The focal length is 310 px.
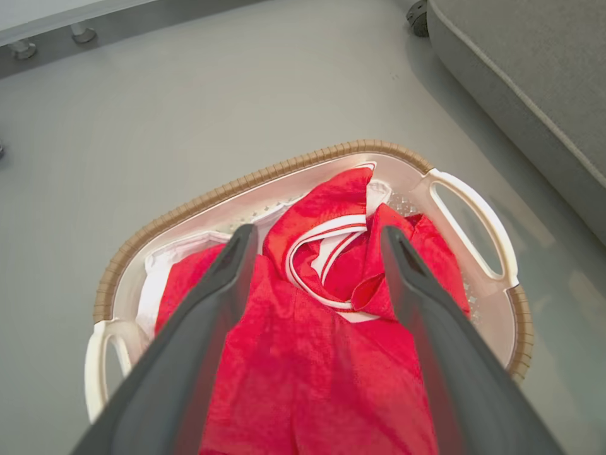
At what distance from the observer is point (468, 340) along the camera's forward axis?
65 millimetres

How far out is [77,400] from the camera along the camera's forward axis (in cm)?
32.3

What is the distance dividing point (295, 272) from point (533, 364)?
12.62 inches

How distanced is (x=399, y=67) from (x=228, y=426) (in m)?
0.557

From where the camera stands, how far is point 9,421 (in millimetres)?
312

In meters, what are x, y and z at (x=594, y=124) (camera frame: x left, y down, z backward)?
(-0.307, -0.109, -0.301)

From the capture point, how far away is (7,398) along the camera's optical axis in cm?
31.9

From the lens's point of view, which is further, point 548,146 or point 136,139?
point 136,139

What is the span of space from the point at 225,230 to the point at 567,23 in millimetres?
394

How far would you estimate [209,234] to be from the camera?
27.6 centimetres

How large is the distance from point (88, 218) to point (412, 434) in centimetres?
42.1

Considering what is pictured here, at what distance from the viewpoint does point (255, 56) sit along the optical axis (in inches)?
19.95

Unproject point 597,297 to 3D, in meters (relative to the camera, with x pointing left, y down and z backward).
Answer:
(-0.391, 0.094, -0.386)

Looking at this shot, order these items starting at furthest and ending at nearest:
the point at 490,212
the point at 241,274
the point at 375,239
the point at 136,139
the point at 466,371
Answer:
1. the point at 136,139
2. the point at 375,239
3. the point at 490,212
4. the point at 241,274
5. the point at 466,371

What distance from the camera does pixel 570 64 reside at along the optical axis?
295mm

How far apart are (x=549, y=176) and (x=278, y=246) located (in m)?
0.382

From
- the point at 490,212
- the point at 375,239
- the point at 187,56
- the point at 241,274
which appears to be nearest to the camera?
the point at 241,274

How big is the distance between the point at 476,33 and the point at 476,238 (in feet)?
0.862

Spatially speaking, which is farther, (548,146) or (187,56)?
(187,56)

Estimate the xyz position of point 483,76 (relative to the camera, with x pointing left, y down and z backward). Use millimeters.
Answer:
(-245, -204, -399)

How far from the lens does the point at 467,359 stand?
6.1 centimetres

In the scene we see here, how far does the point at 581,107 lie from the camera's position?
0.304m
